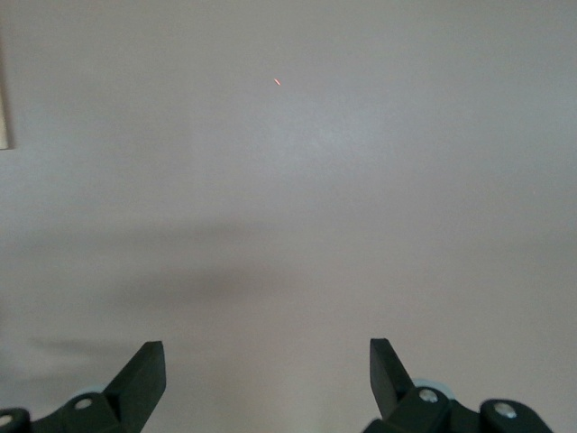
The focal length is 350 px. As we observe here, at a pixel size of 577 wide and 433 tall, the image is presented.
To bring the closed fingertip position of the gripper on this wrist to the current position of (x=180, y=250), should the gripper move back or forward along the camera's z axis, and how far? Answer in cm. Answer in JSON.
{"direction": "forward", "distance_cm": 40.3}

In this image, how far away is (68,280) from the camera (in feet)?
1.837

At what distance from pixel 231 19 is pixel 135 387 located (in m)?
0.544

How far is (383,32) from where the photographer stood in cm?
54.5

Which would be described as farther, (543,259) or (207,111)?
(543,259)

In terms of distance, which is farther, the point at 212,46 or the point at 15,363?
the point at 15,363

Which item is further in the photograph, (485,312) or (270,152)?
(485,312)

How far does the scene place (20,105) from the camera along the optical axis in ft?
1.711

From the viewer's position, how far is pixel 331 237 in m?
0.583

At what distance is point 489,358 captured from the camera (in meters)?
0.633

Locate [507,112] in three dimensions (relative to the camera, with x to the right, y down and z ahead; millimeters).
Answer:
(361, -176, 576)

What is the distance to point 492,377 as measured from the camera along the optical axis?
2.093ft

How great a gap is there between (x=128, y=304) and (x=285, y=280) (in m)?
0.262

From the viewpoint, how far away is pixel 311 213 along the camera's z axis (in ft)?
1.885

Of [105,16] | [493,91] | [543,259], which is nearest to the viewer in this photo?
[105,16]

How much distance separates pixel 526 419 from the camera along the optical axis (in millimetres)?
92

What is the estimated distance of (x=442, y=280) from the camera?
607 millimetres

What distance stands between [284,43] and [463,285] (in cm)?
50.5

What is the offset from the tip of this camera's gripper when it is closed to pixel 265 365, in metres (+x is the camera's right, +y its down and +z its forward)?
(-0.033, 0.196, 0.439)

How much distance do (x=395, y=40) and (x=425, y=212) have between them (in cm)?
28.2

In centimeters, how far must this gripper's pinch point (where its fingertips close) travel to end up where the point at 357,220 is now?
43.9

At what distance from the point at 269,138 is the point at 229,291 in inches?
10.23

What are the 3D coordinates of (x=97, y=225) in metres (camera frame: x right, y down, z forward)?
(-0.307, 0.011, 0.552)

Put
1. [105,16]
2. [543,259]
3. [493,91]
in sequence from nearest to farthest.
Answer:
[105,16], [493,91], [543,259]

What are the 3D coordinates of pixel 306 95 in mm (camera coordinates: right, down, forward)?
(24, -194, 549)

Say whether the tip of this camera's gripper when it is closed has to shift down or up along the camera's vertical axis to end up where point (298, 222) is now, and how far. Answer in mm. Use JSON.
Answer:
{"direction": "up", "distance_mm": 53}

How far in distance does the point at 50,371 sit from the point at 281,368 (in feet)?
1.269
